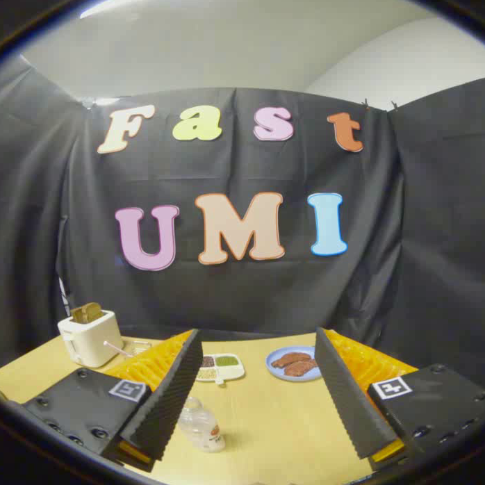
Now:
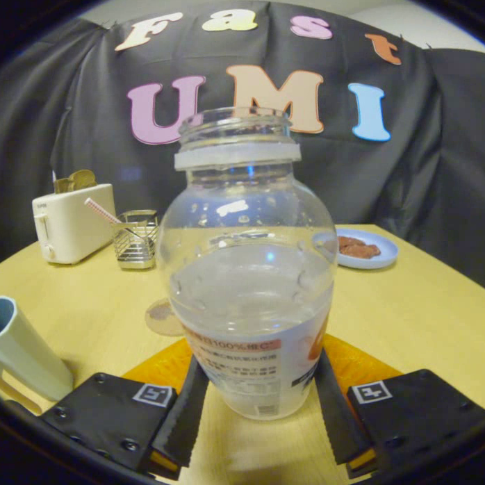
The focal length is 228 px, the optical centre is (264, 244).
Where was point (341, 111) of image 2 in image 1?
[301, 229]
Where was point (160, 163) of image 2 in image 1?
[152, 287]
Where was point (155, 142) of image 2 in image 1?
[146, 268]
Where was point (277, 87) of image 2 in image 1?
[241, 216]
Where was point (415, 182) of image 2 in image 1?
[373, 283]
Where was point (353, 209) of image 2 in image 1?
[316, 318]
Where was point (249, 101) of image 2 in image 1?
[217, 236]
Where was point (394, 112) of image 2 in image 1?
[352, 215]
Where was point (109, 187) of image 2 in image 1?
[113, 316]
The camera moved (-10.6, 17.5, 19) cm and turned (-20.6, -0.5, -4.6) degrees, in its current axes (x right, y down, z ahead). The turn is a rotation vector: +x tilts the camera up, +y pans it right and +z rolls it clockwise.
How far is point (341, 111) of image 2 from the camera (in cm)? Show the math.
Match in image 1: (301, 229)
Lens distortion: too large to triangulate
Depth by eye ~ 64.4 cm
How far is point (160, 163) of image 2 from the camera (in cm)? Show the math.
Match in image 1: (152, 287)
Lens distortion: too large to triangulate
Depth by eye ~ 68.7 cm
